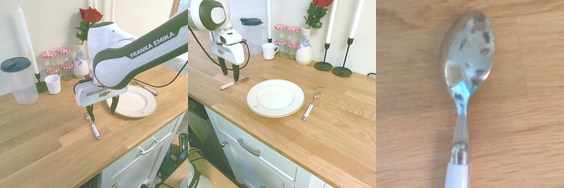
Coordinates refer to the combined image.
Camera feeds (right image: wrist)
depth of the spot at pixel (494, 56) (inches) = 8.1
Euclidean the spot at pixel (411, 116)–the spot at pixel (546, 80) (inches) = 3.3
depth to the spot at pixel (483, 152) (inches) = 8.1
